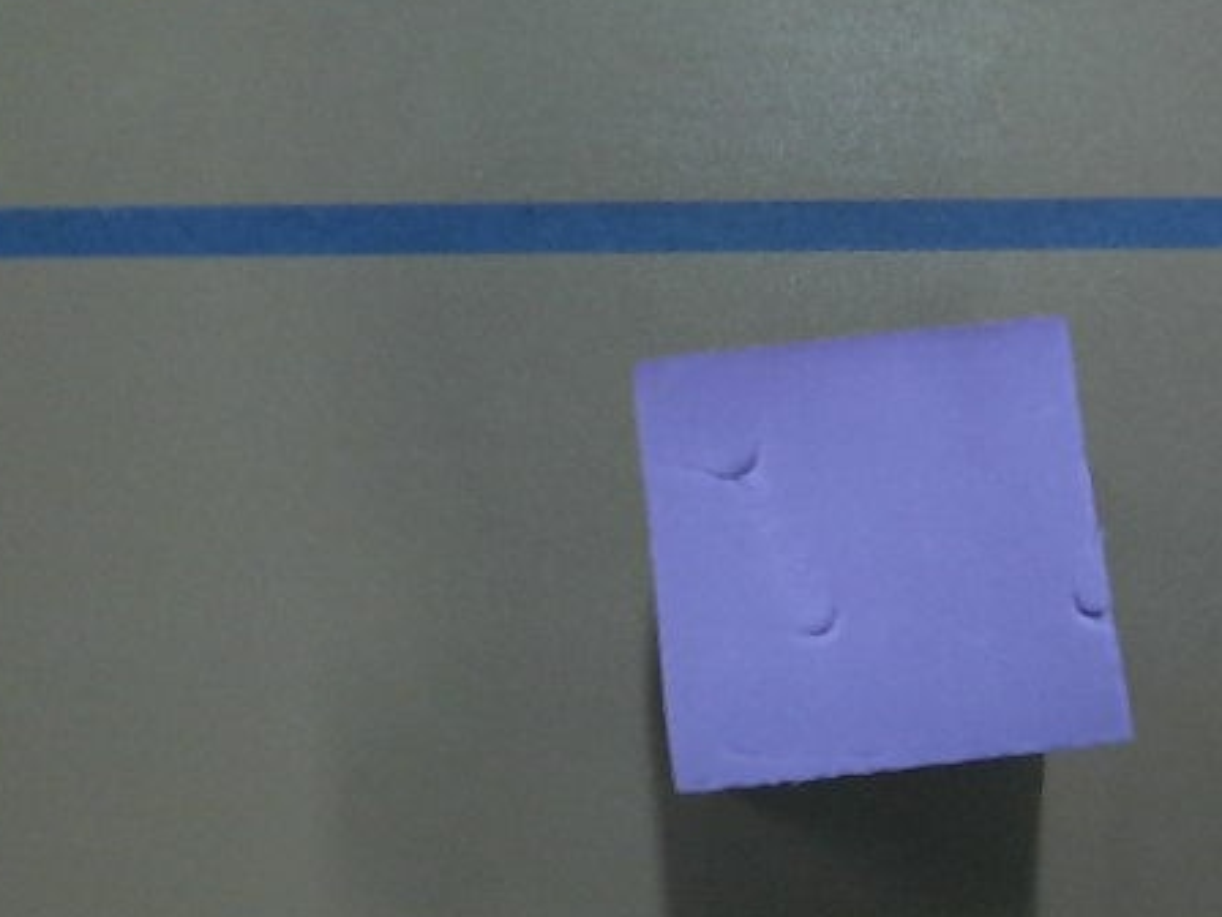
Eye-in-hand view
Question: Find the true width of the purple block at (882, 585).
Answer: Approx. 2.3 in.

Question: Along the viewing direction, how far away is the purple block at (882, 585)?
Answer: Approx. 6.3 in.

